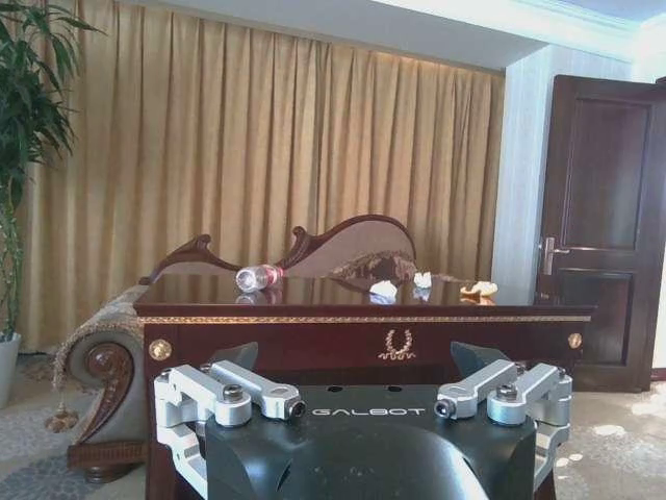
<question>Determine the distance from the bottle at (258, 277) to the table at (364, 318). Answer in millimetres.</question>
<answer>278 mm</answer>
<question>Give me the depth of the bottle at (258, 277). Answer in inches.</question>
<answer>39.8 in</answer>
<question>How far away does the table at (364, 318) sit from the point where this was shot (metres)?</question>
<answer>0.962 m</answer>
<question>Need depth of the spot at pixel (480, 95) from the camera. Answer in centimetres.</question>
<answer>347.9 cm</answer>
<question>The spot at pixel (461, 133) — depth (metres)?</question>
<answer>3.450 m</answer>
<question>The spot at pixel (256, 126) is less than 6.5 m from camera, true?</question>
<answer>yes</answer>
